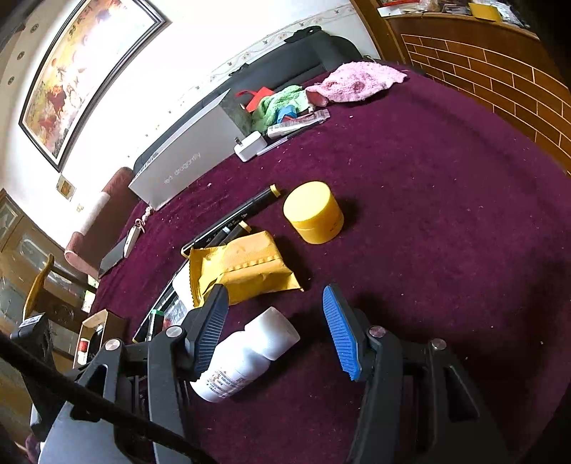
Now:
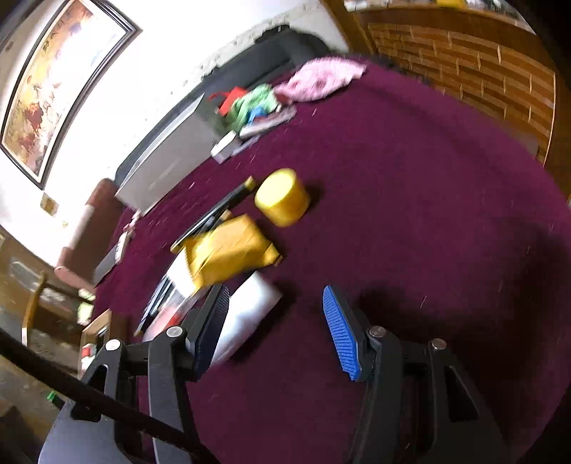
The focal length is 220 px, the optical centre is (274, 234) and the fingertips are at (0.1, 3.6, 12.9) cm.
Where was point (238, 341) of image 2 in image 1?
[249, 377]
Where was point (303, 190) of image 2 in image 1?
[341, 203]
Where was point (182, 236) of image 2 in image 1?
[194, 239]
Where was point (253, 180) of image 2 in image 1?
[280, 185]
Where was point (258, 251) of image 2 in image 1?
[280, 275]
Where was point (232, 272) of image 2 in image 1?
[246, 298]
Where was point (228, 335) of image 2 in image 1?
[237, 369]
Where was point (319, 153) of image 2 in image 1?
[357, 161]
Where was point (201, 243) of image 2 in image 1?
[211, 258]
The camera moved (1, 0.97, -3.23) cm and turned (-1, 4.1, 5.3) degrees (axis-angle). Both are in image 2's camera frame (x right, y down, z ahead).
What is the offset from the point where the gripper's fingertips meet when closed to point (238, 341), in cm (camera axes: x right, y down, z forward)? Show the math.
In image 1: (249, 377)
Lens distortion: too large to triangulate
Estimated depth: about 15.0 cm
Right of the camera: about -2.7 cm
Down from the camera: about 8.1 cm
Offset = (right, down, depth) - fingertips = (-2.7, 8.1, 15.0) - (0.1, 3.6, 12.9) = (-2.8, 4.5, 2.1) cm
Between the fingers? no
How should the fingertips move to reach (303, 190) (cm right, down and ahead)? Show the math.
In image 1: (341, 203)
Lens distortion: small
Without the rotation = (341, 203) rotated by (1, -4.1, -5.3) degrees = (321, 194)
Parallax in x = 321 - 303 = 18 px
Pixels from centre = 321 - 274 = 47 px
Depth = (focal length * move right - pixels from centre * move ahead) / parallax = (220 * 1 - 47 * (-3.23)) / 18 = (220 - (-151.81)) / 18 = 371.81 / 18 = 20.7 cm
Right of the camera = (x - centre x) * depth / focal length = (303 - 274) * 20.7 / 220 = 2.7 cm
Down from the camera = (y - centre y) * depth / focal length = (190 - 234) * 20.7 / 220 = -4.1 cm
Offset = (right, down, depth) - fingertips = (2.7, -4.1, 20.7) - (0.1, 3.6, 12.9) = (2.6, -7.7, 7.8) cm
Between the fingers? no
